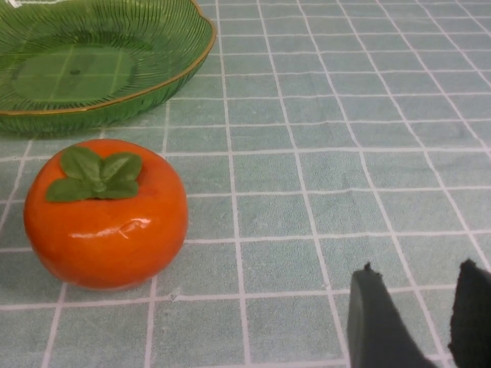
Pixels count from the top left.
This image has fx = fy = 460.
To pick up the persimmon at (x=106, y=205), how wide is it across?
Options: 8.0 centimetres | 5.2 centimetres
8.0 centimetres
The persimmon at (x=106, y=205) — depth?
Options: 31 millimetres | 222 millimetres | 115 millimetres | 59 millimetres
222 millimetres
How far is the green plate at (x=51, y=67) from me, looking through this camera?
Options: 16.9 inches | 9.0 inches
16.9 inches
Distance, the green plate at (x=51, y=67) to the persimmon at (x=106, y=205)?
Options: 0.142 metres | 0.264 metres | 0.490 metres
0.264 metres
